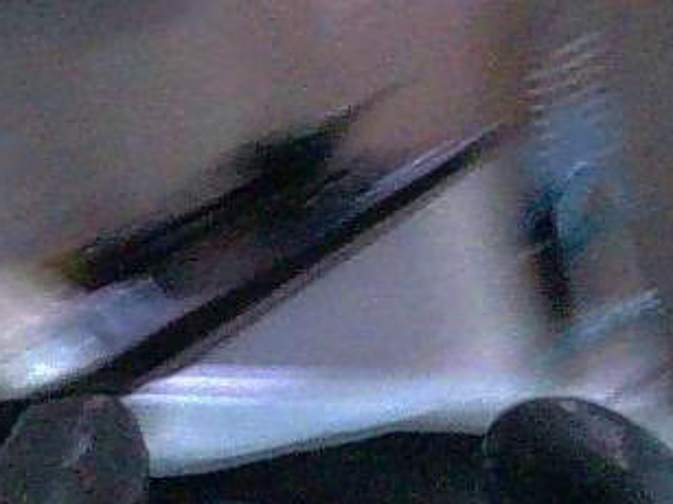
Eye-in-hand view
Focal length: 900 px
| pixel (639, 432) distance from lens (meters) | 0.086 |
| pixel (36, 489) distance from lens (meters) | 0.074 |
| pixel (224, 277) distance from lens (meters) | 0.916 |
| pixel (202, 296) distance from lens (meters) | 0.884 |
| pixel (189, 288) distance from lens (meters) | 0.893 |
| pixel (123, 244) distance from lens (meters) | 0.917 |
